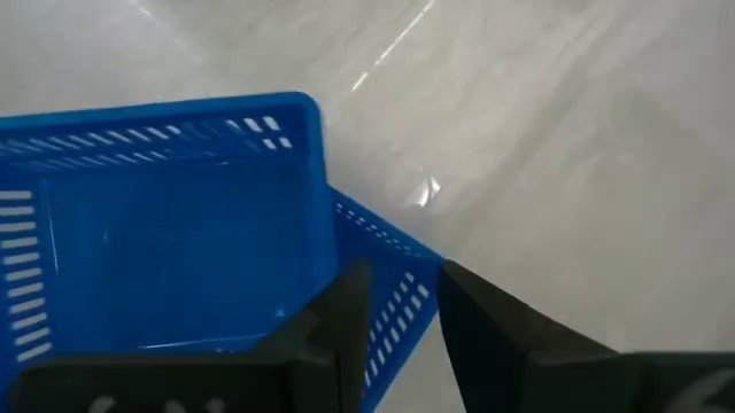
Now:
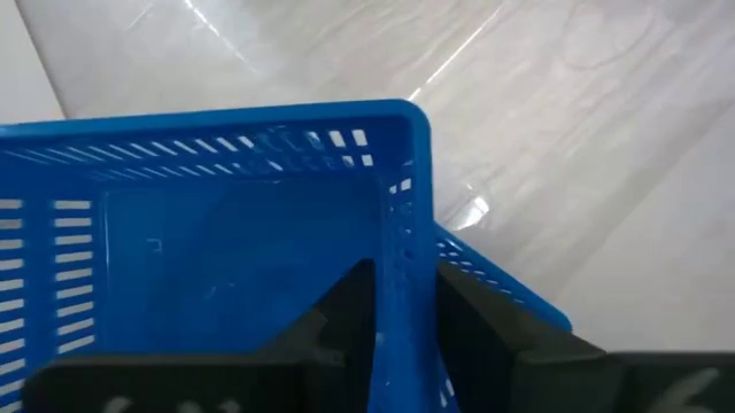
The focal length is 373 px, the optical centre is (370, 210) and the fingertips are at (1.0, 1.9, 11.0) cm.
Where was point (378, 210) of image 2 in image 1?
[302, 188]
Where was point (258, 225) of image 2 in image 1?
[192, 207]
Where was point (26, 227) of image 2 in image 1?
out of view
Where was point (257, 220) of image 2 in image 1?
[190, 203]
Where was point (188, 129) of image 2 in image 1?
[120, 120]
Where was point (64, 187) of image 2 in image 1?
[4, 178]
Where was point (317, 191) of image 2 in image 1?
[242, 174]
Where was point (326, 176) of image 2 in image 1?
[254, 157]
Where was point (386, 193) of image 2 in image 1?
[306, 171]
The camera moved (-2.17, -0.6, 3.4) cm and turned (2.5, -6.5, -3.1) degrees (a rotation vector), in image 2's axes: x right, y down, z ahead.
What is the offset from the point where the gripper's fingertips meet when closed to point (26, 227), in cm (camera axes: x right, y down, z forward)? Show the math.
Match in image 1: out of view, so can't triangulate
Estimated depth ≈ 15.4 cm
Right of the camera ≈ -14.4 cm
Down from the camera ≈ 0.7 cm
From the fingertips = (right, down, depth) - fingertips = (-14.4, 0.7, 15.4) - (1.0, 1.9, 11.0) = (-15.4, -1.2, 4.4) cm
Between the fingers? no
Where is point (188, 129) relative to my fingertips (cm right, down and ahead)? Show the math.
Match in image 1: (120, 120)
Lens distortion: small, but there's too little parallax to triangulate reliably
Estimated depth ≈ 10.7 cm
Right of the camera = (x - centre x) × depth / focal length = (188 - 370) × 10.7 / 373 = -5.2 cm
Down from the camera = (y - centre y) × depth / focal length = (129 - 210) × 10.7 / 373 = -2.3 cm
From the fingertips = (right, down, depth) - fingertips = (-5.2, -2.3, 10.7) - (1.0, 1.9, 11.0) = (-6.2, -4.2, -0.3) cm
Between the fingers? no
